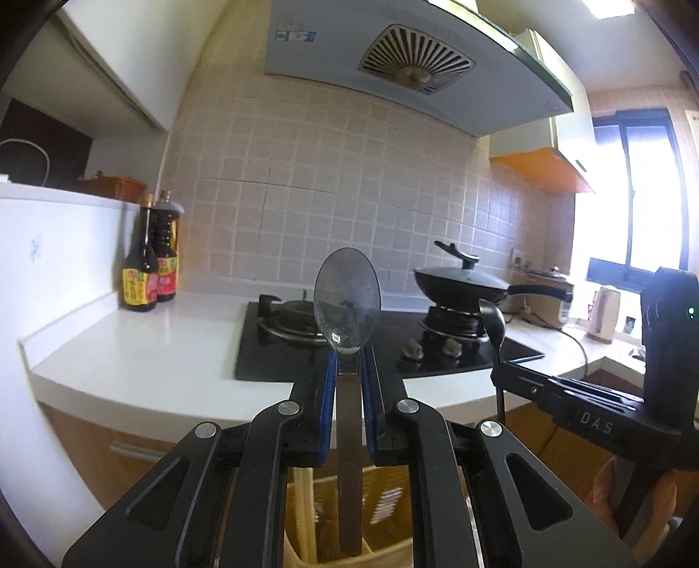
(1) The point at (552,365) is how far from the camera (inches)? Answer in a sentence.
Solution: The distance from the camera to the point at (552,365) is 20.3 inches.
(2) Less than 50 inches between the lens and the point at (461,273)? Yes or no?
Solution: Yes.
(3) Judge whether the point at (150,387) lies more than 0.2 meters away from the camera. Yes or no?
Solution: Yes.
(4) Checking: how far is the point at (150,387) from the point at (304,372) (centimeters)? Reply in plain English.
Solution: Straight-line distance, the point at (150,387) to the point at (304,372): 23.0 centimeters.
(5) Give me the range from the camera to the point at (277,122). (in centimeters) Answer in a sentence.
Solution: The camera sees the point at (277,122) at a depth of 72.2 centimeters.
